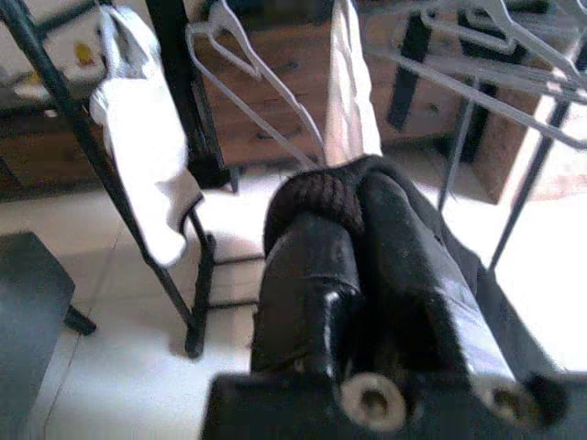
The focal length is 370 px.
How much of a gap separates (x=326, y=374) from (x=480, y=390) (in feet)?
0.076

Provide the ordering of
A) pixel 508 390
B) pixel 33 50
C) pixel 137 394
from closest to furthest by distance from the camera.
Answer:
pixel 508 390, pixel 33 50, pixel 137 394

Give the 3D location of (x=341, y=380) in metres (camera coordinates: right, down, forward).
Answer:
(0.009, 0.029, 0.066)

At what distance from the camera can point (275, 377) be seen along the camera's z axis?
0.184ft

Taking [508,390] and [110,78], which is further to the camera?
[110,78]

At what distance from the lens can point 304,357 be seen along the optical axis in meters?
0.065

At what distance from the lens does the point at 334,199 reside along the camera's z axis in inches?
2.76

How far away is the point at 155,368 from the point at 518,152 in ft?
3.668

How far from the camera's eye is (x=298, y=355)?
0.218 ft

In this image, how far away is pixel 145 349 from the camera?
91.9cm

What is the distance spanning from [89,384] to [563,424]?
1030 mm

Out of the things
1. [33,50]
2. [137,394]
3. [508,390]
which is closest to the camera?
[508,390]

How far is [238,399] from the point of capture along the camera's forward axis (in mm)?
54

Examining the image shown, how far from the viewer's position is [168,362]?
88.8 cm

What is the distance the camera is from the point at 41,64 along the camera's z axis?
1.586ft

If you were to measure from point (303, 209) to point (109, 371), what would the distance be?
998mm

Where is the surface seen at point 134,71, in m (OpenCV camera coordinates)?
(-0.218, -0.201, 0.514)

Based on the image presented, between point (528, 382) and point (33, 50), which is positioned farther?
point (33, 50)

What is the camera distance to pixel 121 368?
2.919ft

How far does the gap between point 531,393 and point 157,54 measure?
1.916 feet

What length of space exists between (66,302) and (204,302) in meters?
0.307

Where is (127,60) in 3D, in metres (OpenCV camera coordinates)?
(-0.227, -0.214, 0.511)

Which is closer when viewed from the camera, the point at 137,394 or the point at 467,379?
the point at 467,379
